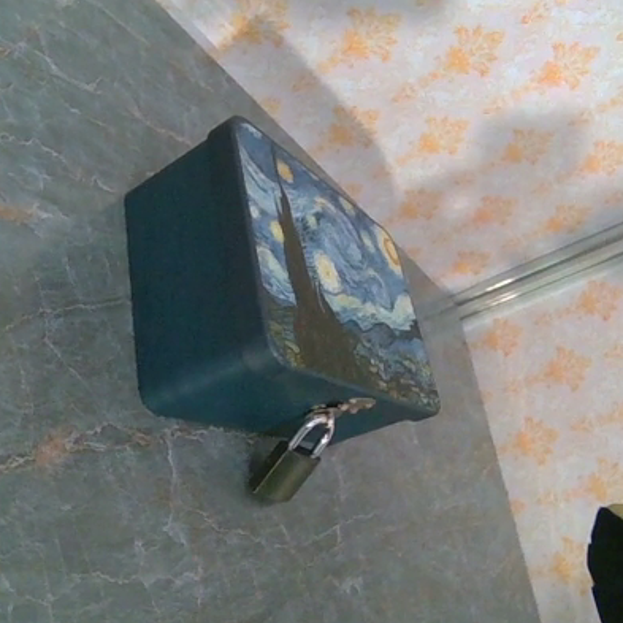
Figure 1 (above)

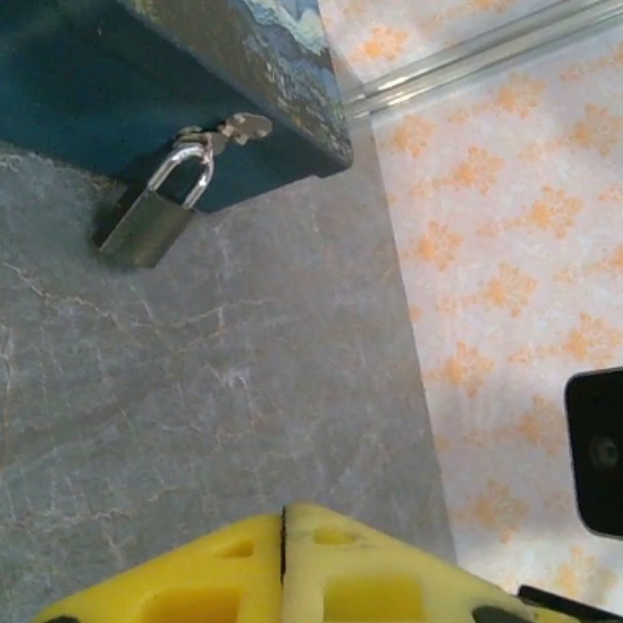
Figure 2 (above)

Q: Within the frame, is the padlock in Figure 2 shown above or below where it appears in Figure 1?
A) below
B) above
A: B)
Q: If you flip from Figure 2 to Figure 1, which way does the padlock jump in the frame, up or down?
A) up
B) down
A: B)
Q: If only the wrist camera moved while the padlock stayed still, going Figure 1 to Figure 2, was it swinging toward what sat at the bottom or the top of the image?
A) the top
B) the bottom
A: B)
